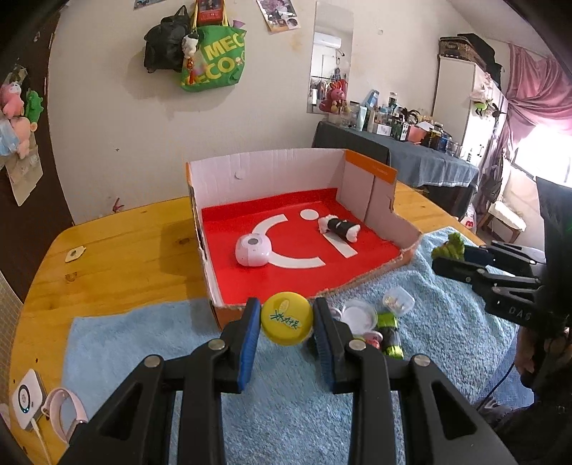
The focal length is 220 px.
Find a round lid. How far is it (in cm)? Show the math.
Location: (286, 318)
Opposite edges: (287, 291), (287, 346)
Apparent size = 346 − 291 = 55 px
Real size ≈ 3.1 cm
Depth = focal length × real size ÷ apparent size = 220 × 3.1 ÷ 55 = 12.4 cm
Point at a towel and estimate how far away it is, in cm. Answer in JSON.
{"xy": [262, 423], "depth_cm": 14.1}
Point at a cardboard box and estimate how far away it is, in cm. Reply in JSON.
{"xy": [296, 222], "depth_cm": 37.1}
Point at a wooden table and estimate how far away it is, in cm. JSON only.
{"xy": [118, 250], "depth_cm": 29.7}
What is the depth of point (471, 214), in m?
1.73
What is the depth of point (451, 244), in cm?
16.3
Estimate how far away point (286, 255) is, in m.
0.30
